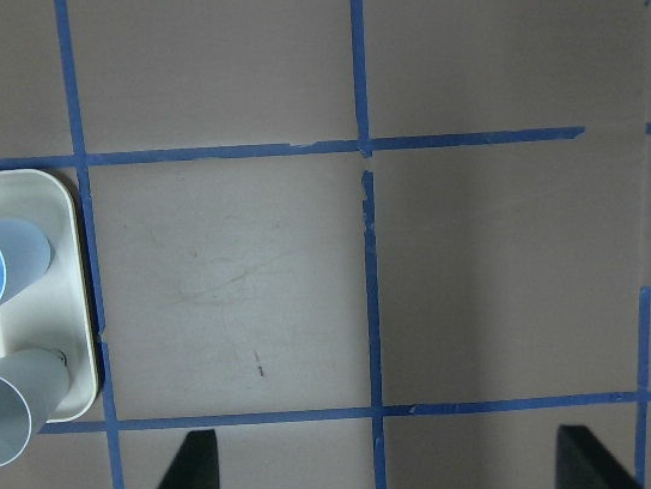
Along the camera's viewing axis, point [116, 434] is 51 centimeters out.
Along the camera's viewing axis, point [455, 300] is 48 centimeters out.
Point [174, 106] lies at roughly 46 centimeters from the camera.
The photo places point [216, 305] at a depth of 49 centimeters.
